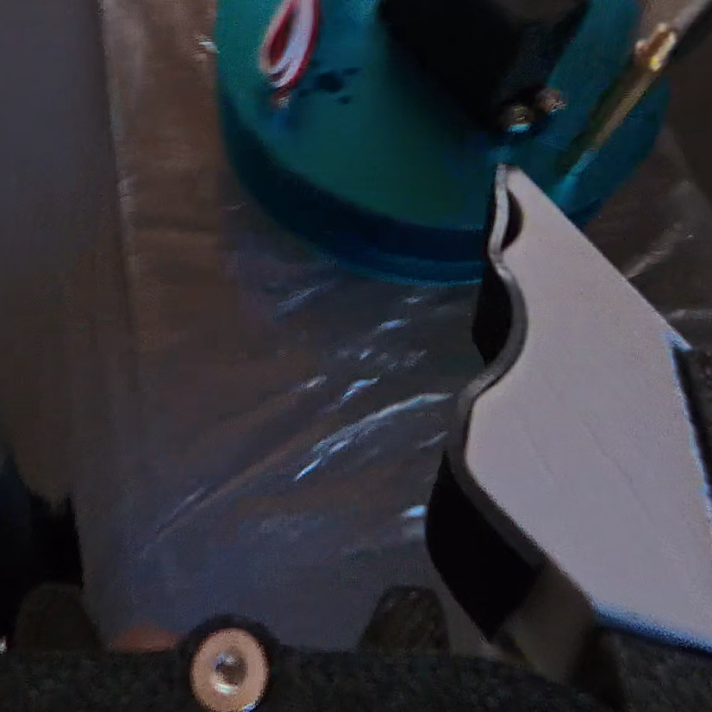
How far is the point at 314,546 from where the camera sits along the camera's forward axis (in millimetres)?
178

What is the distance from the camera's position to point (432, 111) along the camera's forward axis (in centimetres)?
17.2

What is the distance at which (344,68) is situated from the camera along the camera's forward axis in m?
0.172

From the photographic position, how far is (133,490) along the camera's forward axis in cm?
17.3
